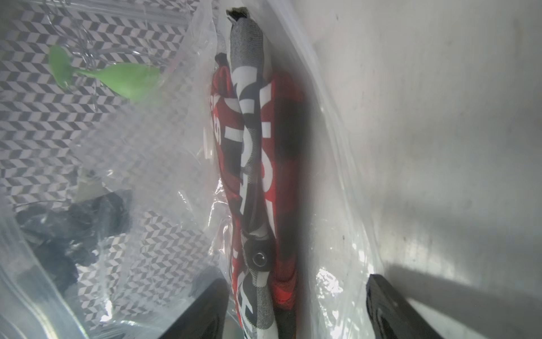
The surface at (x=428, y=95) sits 7 cm from the camera.
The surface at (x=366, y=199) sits 10 cm from the camera.
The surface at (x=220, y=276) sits 70 cm from the camera.
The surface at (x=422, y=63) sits 7 cm from the camera.
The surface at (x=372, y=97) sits 9 cm from the camera.
